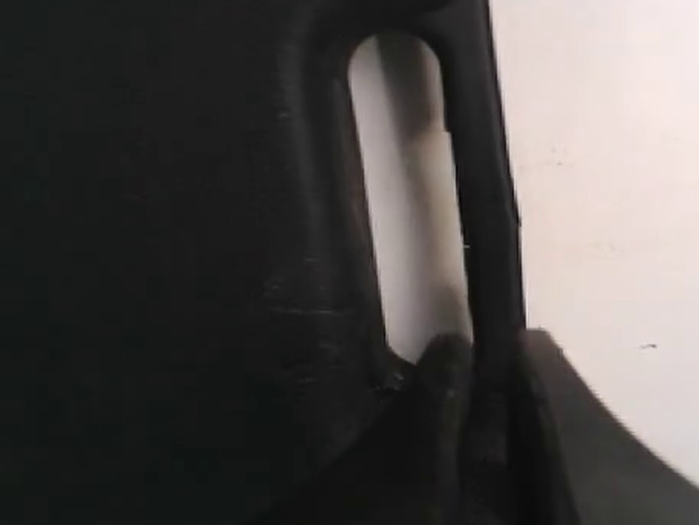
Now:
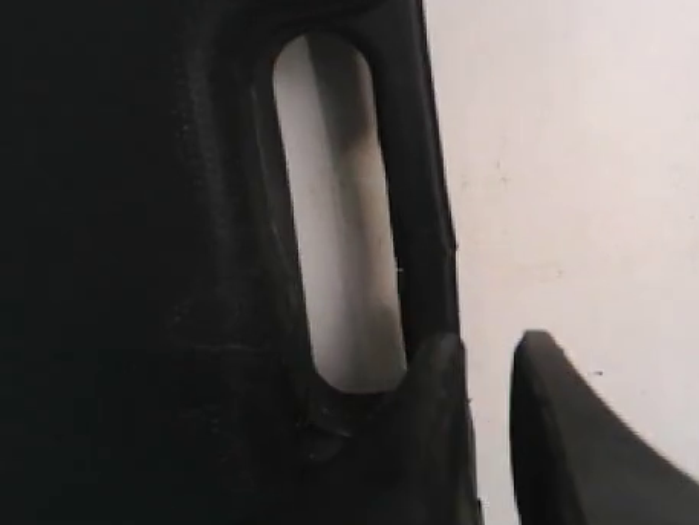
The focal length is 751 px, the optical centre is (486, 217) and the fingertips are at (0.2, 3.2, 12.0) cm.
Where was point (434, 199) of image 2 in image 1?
[500, 182]
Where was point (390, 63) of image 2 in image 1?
[459, 57]
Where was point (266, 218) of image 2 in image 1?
[348, 199]
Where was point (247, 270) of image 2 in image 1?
[335, 241]
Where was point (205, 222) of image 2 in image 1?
[298, 200]
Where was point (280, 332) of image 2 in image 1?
[360, 301]
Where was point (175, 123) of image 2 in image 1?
[270, 111]
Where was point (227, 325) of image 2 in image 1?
[315, 293]
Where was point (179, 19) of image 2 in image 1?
[276, 18]
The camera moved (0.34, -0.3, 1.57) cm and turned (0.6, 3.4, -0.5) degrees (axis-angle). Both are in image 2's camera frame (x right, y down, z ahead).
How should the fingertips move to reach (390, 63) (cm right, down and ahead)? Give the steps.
In image 1: (459, 57)
Lens distortion: small
Corrected for the turn = (459, 57) rotated by (-0.6, -3.4, 0.5) degrees = (416, 64)
Disparity in x = 416 − 390 = 26 px
Pixels from centre = 416 − 486 = -70 px
Depth = (focal length × move right − pixels from centre × move ahead) / disparity = (751 × 0.34 − (-70) × 1.57) / 26 = (255.34 − (-109.9)) / 26 = 365.24 / 26 = 14.0 cm
Right of the camera = (x − centre x) × depth / focal length = (390 − 486) × 14.0 / 751 = -1.8 cm
Down from the camera = (y − centre y) × depth / focal length = (63 − 217) × 14.0 / 751 = -2.9 cm
Offset = (right, down, depth) − fingertips = (-1.8, -2.9, 14.0) − (0.2, 3.2, 12.0) = (-2.0, -6.1, 2.0) cm
Between the fingers? no
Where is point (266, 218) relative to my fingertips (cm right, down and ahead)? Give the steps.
In image 1: (348, 199)
Lens distortion: small
Corrected for the turn = (348, 199) rotated by (-0.6, -3.4, 0.5) degrees = (302, 205)
Disparity in x = 302 − 266 = 36 px
Pixels from centre = 302 − 486 = -184 px
Depth = (focal length × move right − pixels from centre × move ahead) / disparity = (751 × 0.34 − (-184) × 1.57) / 36 = (255.34 − (-288.88)) / 36 = 544.22 / 36 = 15.1 cm
Right of the camera = (x − centre x) × depth / focal length = (266 − 486) × 15.1 / 751 = -4.4 cm
Down from the camera = (y − centre y) × depth / focal length = (218 − 217) × 15.1 / 751 = 0.0 cm
Offset = (right, down, depth) − fingertips = (-4.4, 0.0, 15.1) − (0.2, 3.2, 12.0) = (-4.6, -3.2, 3.1) cm
Between the fingers? no
